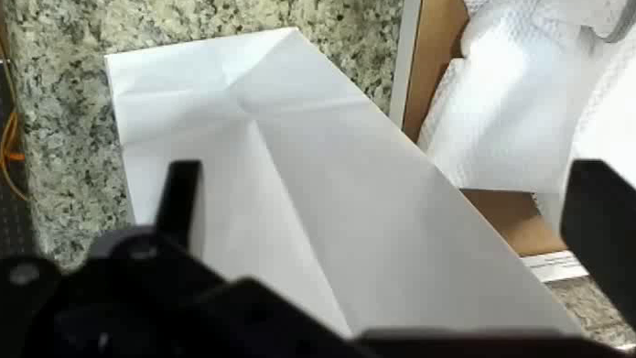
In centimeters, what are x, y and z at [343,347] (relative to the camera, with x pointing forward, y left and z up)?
(8.8, -0.3, -2.1)

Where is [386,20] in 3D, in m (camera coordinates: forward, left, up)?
(0.532, -0.054, 0.127)

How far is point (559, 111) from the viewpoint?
58.2 centimetres

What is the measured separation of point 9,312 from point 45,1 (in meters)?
0.393

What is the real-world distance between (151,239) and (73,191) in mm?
422

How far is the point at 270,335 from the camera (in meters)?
0.089

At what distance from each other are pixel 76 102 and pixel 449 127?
0.966 ft

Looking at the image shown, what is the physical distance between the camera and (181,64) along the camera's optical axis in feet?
1.449

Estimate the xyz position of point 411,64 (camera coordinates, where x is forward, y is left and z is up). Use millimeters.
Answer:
(546, -75, 93)

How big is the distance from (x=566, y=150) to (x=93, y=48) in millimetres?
407

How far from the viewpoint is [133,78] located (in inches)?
16.59

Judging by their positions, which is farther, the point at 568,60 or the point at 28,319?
the point at 568,60

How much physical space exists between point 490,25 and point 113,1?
27.9cm

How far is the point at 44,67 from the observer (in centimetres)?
45.6

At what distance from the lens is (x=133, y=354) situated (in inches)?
4.62

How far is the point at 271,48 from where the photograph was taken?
1.547 feet

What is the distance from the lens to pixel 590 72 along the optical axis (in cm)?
55.6

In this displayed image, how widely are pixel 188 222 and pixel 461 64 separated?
16.61 inches

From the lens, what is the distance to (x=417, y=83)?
559mm

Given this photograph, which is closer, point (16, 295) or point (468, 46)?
point (16, 295)
